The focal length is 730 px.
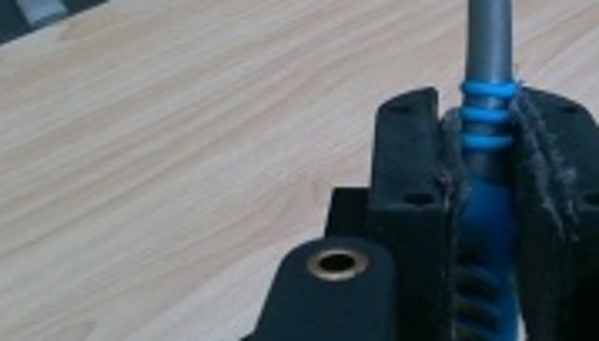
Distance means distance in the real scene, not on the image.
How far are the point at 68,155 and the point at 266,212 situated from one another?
0.10m

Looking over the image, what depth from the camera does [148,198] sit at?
0.33m

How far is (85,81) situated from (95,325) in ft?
0.44

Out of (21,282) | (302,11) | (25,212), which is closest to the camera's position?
(21,282)

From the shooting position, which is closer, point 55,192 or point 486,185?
point 486,185

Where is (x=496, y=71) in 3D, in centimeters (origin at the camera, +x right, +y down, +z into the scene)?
(2.7, -1.3, 9.5)

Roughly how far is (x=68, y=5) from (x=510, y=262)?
144.5cm

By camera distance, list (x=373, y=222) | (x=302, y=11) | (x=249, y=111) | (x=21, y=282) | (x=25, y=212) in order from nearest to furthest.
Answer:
(x=373, y=222), (x=21, y=282), (x=25, y=212), (x=249, y=111), (x=302, y=11)

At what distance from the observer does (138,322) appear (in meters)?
0.29

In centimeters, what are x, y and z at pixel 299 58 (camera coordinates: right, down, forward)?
(0.1, -5.8, 37.5)

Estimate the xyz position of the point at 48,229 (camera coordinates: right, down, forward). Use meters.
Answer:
(-0.103, 0.024, 0.324)

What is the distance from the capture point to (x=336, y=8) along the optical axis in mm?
398

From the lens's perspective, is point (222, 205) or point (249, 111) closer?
point (222, 205)

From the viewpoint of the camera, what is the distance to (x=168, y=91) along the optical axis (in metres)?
0.37

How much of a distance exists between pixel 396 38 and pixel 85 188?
16.9 centimetres

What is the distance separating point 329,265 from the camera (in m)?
0.08

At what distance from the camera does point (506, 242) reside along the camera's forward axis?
0.10 m

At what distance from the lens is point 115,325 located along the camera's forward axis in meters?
0.29

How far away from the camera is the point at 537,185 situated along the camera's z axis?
3.35 inches

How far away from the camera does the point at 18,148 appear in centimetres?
35.3

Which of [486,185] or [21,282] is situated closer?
[486,185]

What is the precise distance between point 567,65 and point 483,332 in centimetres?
29.0

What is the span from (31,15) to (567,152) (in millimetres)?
1430
